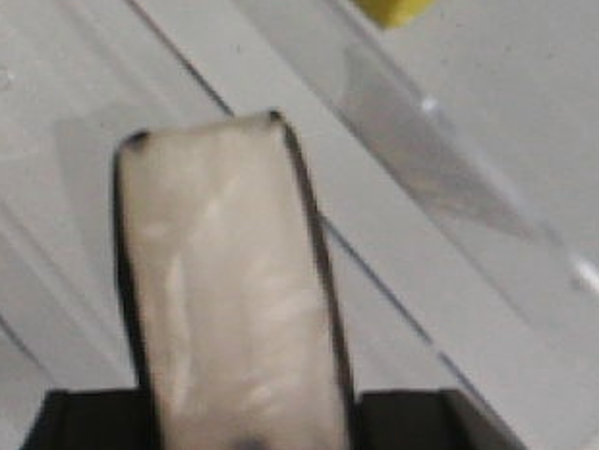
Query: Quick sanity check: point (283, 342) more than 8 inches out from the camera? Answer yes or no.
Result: no
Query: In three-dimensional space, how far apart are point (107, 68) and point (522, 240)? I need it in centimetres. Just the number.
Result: 13
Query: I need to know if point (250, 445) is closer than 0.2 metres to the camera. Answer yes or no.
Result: yes
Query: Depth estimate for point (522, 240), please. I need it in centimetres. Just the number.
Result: 27
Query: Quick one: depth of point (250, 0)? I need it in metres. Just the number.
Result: 0.27
